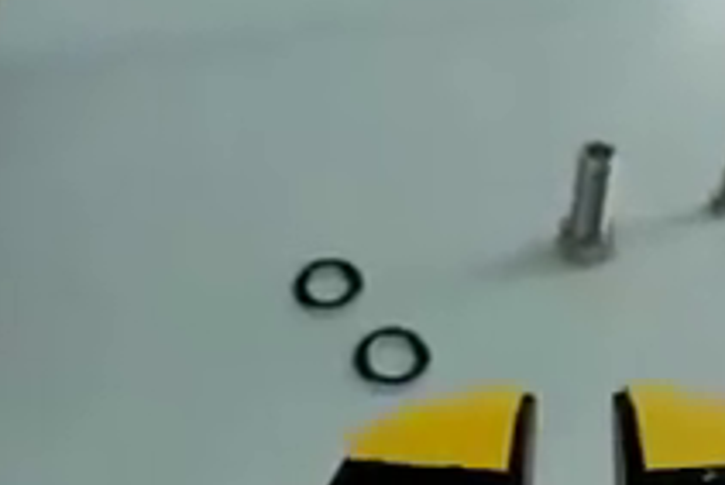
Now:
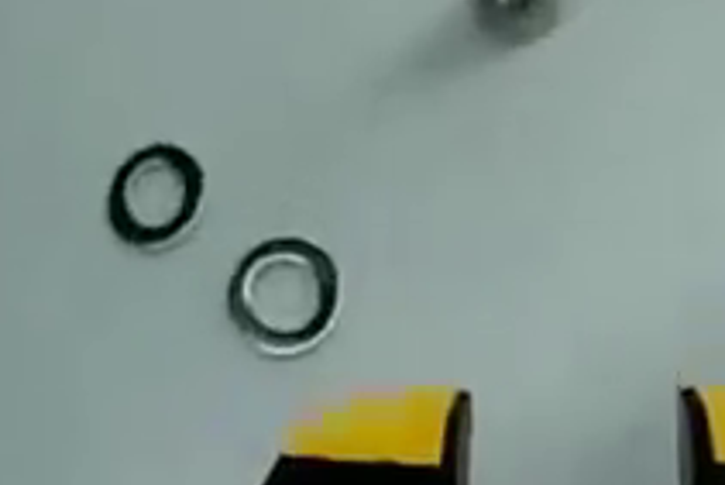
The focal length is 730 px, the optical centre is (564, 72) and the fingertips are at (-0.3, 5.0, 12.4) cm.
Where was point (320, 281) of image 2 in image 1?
[417, 355]
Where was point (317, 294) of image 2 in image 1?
[414, 360]
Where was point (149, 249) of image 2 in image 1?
[317, 314]
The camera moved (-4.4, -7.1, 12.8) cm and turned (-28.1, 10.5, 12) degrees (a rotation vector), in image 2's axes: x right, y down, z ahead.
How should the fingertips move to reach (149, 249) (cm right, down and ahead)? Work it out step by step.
In image 1: (317, 314)
Lens distortion: large, but it has little effect on this depth
Corrected for the turn = (317, 314) rotated by (28.1, -10.5, -12) degrees = (195, 14)
Shift in y = 14 - 249 = -235 px
Pixels from centre = 14 - 72 = -58 px
Depth = (focal length · move down - pixels from centre · move ahead) / shift = (730 · (-7.1) - (-58) · 12.8) / (-235) = (-5183 - (-742.4)) / (-235) = -4440.6 / (-235) = 18.9 cm
Right of the camera ≈ -12.5 cm
Down from the camera ≈ 5.3 cm
Offset = (right, down, depth) - fingertips = (-12.5, 5.3, 18.9) - (-0.3, 5.0, 12.4) = (-12.2, 0.3, 6.5) cm
Between the fingers? no
